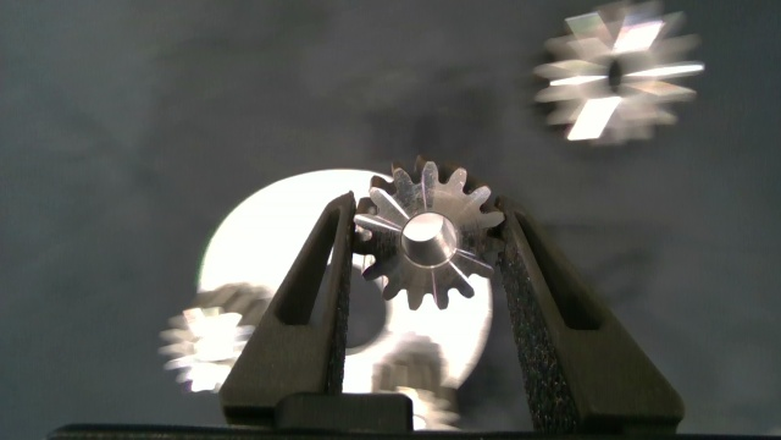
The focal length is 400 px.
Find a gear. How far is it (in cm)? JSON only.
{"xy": [421, 220], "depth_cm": 10.9}
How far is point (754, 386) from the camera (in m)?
0.216
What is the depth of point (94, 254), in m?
0.206
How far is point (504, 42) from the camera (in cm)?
17.7
